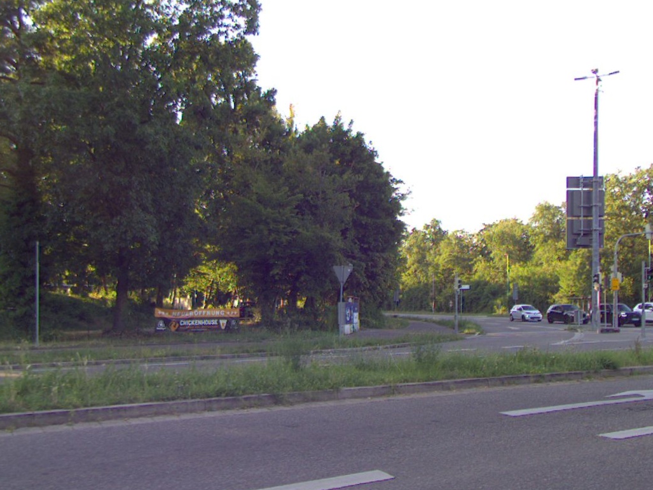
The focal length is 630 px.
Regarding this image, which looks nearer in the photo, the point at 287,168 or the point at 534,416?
the point at 534,416

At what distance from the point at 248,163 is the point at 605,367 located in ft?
83.1

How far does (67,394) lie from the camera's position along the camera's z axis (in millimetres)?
7033

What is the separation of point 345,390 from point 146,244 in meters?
16.4

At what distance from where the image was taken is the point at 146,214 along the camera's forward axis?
20918 mm

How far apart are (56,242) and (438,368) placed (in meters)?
17.1

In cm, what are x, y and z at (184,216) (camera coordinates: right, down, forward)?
(-588, -112, 2564)

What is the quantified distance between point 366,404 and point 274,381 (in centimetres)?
132

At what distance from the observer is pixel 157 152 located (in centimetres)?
2246

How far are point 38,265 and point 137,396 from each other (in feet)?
57.2

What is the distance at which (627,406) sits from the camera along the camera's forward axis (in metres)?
8.32

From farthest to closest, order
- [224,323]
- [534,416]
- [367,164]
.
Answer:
[367,164] > [224,323] > [534,416]

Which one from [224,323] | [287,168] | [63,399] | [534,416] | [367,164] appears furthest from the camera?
[367,164]

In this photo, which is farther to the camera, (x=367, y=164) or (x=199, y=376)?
(x=367, y=164)

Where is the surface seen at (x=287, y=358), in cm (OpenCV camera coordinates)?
(-58, 159, 902)

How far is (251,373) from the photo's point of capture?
8.74 m

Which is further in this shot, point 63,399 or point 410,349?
point 410,349

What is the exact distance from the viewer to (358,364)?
33.4ft

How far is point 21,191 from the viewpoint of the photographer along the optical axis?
23.3 meters

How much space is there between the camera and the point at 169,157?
71.0 ft

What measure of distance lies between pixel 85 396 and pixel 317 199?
25033mm

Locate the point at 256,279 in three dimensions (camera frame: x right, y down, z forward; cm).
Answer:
(-327, 151, 2874)

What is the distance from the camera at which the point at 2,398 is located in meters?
6.80
